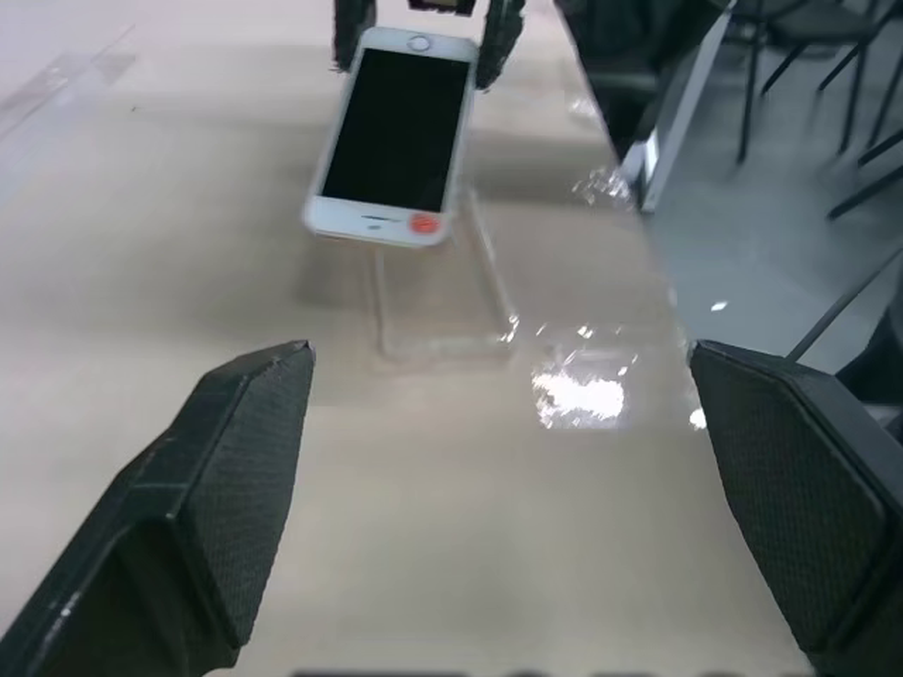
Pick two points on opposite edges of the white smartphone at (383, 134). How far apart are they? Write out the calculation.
Real span ≈ 5.2 cm
Edge pixels: (334, 126), (462, 149)
Span in pixels = √((462 - 334)² + (149 - 126)²) = 130 px
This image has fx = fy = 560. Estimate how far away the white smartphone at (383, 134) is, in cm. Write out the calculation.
Distance from the camera = focal length · real span / span in pixels = 560 · 5.2 / 130 = 22.4 cm
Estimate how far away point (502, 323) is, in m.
0.24
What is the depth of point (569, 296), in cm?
25.9
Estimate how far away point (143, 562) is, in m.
0.06
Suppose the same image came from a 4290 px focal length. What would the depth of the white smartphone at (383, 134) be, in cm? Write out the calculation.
Distance from the camera = focal length · real span / span in pixels = 4290 · 5.2 / 130 = 171.6 cm
